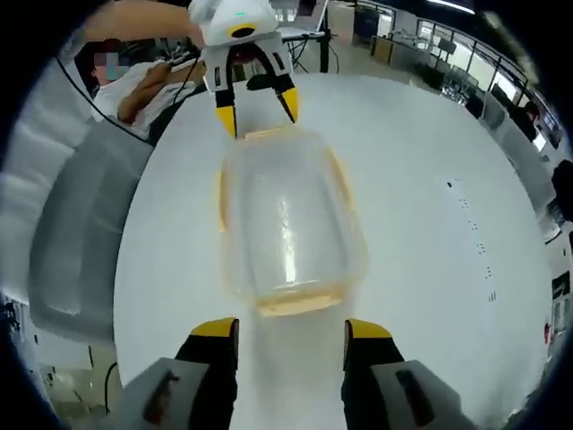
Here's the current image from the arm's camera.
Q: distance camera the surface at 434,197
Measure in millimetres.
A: 230 mm
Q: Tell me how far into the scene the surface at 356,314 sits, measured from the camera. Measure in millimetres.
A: 176 mm
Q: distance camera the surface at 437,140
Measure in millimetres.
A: 294 mm
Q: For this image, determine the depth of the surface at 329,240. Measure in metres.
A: 0.214 m
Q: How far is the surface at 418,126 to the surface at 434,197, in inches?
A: 8.6 in
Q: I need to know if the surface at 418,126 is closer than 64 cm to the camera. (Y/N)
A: Y
